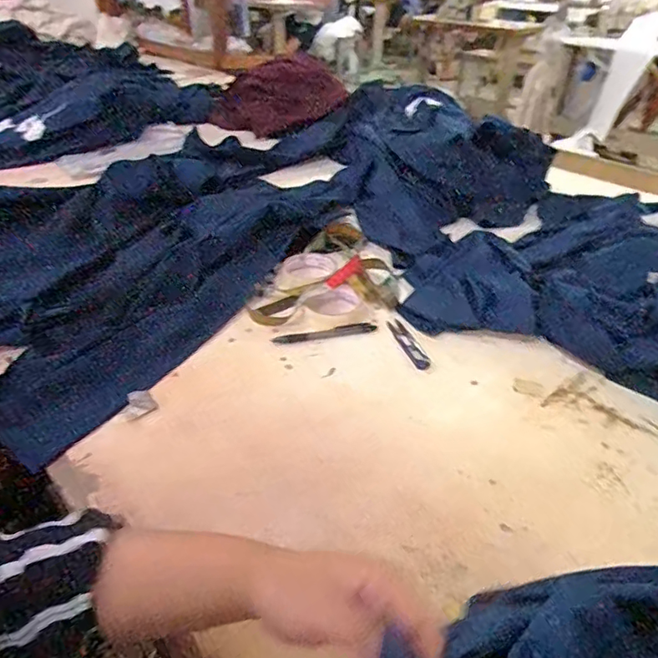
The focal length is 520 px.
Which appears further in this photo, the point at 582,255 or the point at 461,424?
the point at 582,255

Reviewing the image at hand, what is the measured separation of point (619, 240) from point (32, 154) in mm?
1289

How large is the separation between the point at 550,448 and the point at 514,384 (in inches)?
3.84

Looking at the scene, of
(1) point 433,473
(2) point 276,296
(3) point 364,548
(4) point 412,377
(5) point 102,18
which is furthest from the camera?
(5) point 102,18

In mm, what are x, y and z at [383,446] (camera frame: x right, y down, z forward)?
(56, 121, 539)

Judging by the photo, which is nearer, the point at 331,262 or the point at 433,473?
the point at 433,473

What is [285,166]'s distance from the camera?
3.871 feet

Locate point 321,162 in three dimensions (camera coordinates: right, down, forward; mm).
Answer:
(-16, -377, 1190)

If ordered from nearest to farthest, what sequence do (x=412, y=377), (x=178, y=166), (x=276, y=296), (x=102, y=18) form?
(x=412, y=377)
(x=276, y=296)
(x=178, y=166)
(x=102, y=18)

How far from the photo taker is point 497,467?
512 mm

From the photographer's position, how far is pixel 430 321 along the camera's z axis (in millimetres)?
706

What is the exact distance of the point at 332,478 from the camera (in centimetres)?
50.4

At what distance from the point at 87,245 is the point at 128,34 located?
1994 mm

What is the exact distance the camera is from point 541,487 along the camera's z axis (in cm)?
49.3

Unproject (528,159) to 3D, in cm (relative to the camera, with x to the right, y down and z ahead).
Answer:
(38.1, -32.4, 100.6)

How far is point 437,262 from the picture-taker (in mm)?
799

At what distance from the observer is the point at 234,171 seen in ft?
3.662

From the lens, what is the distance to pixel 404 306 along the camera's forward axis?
729 mm

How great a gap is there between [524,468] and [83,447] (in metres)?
0.439

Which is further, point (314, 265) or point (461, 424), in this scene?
point (314, 265)

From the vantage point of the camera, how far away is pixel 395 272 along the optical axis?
0.807 metres

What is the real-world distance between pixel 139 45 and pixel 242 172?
1720 mm

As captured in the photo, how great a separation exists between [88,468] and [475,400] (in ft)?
1.342
